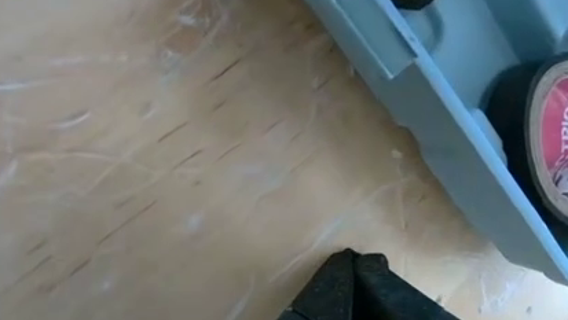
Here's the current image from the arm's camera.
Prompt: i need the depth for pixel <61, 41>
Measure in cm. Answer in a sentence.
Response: Its depth is about 8.2 cm.

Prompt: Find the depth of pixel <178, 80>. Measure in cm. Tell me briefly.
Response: 9.3 cm from the camera.

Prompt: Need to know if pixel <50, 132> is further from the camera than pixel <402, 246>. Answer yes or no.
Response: no

